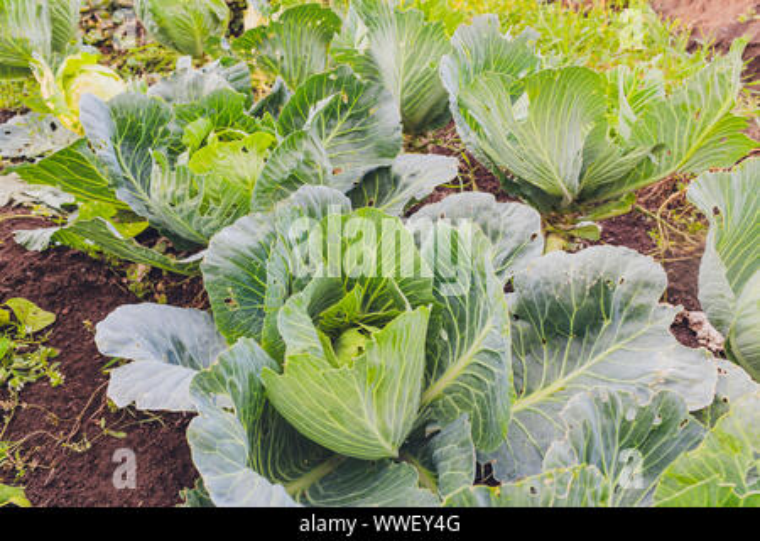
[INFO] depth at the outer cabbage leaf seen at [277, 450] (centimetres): 80.5
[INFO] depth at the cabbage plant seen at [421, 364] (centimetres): 78.5
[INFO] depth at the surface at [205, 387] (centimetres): 73.1
